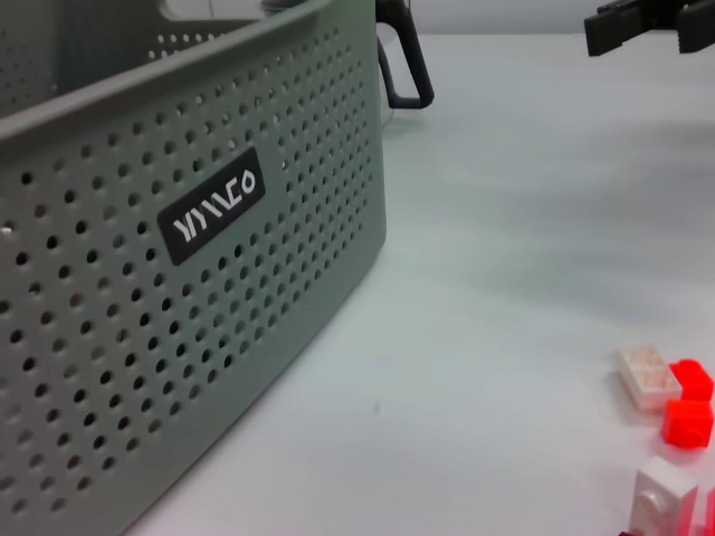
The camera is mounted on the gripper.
What is the direct line distance between the point at (412,338) and the point at (455,122)?
(1) 611 millimetres
(2) 321 millimetres
(2)
how much further back is the point at (430,146) compared to the point at (69,53)
(1) 65 millimetres
(2) 42 millimetres
(3) 27 millimetres
(4) 102 millimetres
(4)
Is the gap between the camera and the point at (412,338) smaller than 200 millimetres?
(1) No
(2) Yes
(1)
Could you figure out which of the point at (455,122) and the point at (411,419) is farther away?
(1) the point at (411,419)
(2) the point at (455,122)
(2)
